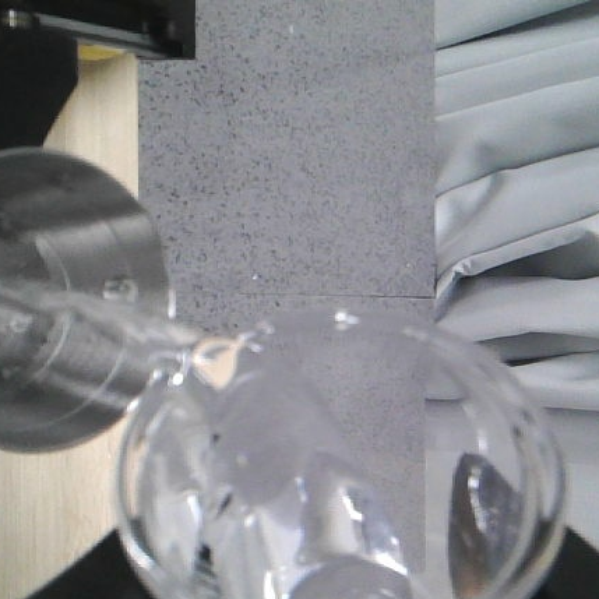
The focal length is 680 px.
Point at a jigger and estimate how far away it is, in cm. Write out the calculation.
Location: (37, 217)
Edges: (32, 148), (32, 450)
Apparent size = 450 - 148 = 302 px
Real size: about 4.6 cm
Distance = focal length * real size / apparent size = 680 * 4.6 / 302 = 10.4 cm
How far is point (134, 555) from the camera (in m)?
0.082
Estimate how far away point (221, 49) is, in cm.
34.8
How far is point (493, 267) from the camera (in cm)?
52.6
